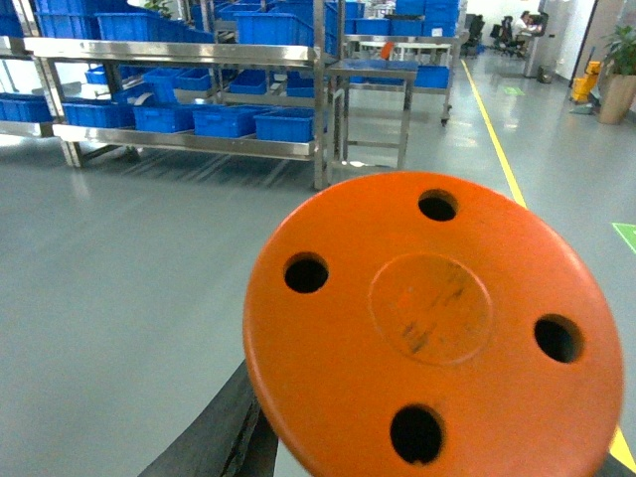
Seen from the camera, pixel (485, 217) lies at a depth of 0.089 m.
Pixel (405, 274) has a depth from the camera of 0.082 m.
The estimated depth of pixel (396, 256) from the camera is 0.085 m.
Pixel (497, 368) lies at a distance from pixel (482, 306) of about 0.012 m.
